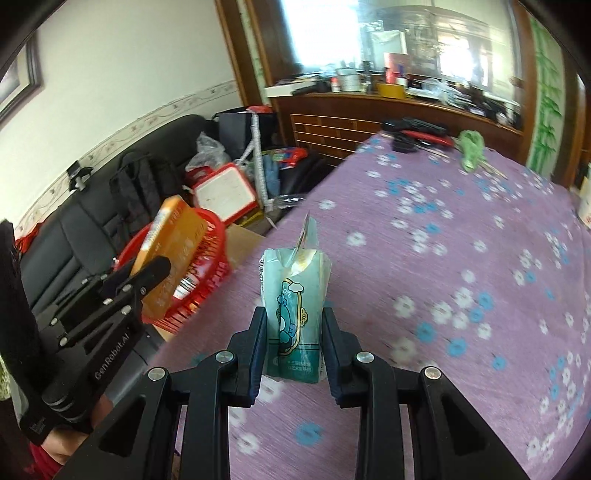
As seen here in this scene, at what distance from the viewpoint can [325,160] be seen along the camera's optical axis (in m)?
1.082

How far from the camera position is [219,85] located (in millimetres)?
1186

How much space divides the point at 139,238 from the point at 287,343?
361 millimetres

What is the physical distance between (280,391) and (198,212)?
0.289m

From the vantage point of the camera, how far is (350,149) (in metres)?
0.929

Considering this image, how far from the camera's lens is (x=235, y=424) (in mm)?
162

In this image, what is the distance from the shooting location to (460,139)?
42.2 centimetres

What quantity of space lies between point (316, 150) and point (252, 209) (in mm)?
559

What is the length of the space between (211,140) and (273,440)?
1.122 m

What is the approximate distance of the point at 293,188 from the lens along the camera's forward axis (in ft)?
3.140

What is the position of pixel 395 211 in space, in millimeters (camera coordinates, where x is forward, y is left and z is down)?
(318, -160, -66)

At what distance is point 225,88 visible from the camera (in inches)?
48.58

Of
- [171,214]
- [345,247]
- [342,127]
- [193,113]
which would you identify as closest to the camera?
[171,214]

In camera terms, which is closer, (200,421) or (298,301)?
(200,421)

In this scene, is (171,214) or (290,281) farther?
(171,214)

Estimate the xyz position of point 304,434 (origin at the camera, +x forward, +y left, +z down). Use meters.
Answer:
(0.149, -0.011, 0.155)

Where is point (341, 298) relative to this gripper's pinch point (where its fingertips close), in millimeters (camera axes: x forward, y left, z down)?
(109, -53, 11)

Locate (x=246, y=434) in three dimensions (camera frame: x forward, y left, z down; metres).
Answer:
(0.154, 0.041, 0.162)

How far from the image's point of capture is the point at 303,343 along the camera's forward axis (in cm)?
10.0

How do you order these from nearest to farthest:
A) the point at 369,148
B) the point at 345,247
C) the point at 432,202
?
the point at 345,247, the point at 432,202, the point at 369,148

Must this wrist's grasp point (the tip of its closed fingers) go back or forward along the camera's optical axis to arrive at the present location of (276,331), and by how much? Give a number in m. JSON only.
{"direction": "back", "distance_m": 0.026}

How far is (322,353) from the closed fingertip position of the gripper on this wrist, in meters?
0.034

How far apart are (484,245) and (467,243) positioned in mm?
31

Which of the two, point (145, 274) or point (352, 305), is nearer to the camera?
point (145, 274)

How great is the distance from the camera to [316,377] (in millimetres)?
97

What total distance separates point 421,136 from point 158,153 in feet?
3.725

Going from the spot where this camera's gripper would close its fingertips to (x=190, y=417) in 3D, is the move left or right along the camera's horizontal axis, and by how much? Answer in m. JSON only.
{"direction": "left", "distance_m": 0.028}
